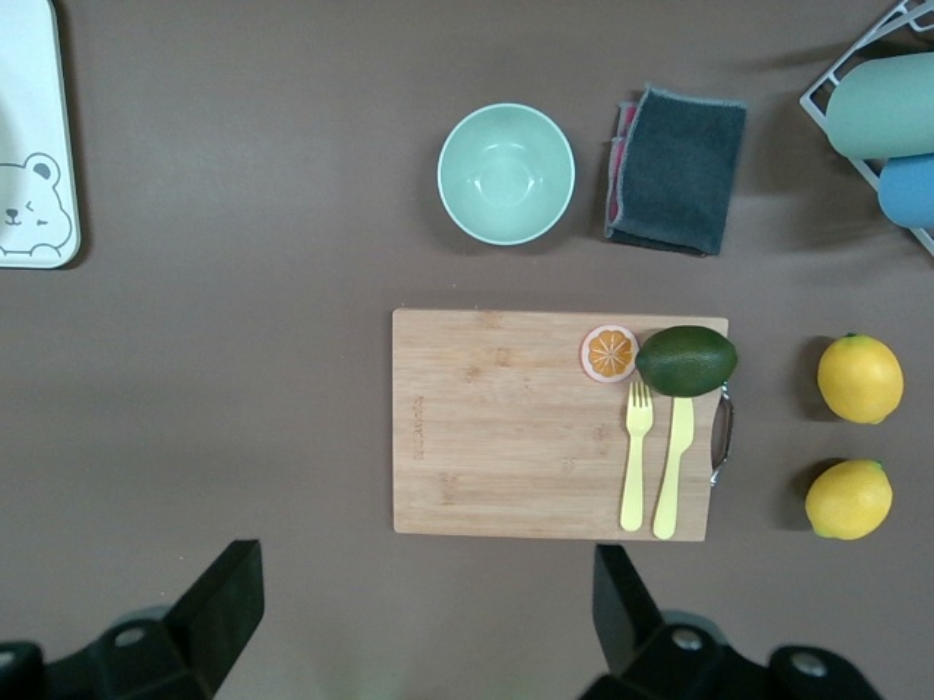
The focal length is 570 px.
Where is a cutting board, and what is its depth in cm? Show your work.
Position in the image: (495, 422)
Edge pixels: (554, 537), (560, 314)
Span in the image = √((560 − 554)² + (537 − 314)²) = 223 px
True span ≈ 23.6 cm
Distance = focal length × true span ÷ span in the image = 570 × 23.6 ÷ 223 = 60.3 cm
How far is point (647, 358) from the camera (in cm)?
51.8
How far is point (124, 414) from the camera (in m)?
0.599
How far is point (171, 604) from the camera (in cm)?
63.8
